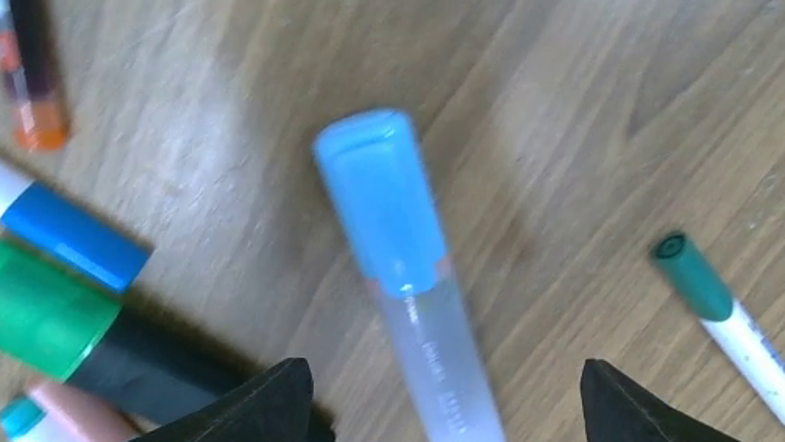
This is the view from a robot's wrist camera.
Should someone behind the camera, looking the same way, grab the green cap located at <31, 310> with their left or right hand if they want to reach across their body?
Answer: Right.
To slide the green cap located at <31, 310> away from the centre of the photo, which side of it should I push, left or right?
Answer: Right.
